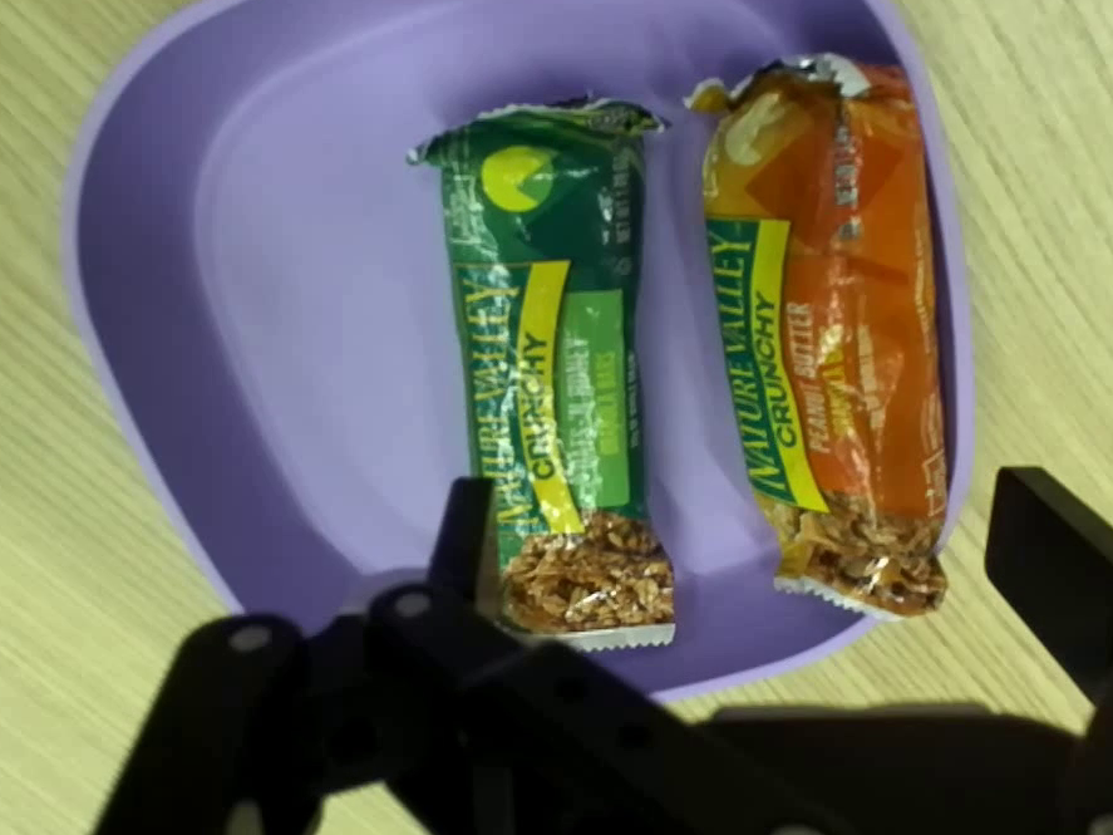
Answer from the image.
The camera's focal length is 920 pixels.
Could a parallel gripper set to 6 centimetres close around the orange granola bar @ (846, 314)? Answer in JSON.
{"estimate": true}
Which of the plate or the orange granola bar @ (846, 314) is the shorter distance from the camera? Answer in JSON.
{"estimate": "orange granola bar"}
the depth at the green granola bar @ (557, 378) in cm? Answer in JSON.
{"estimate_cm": 20.0}
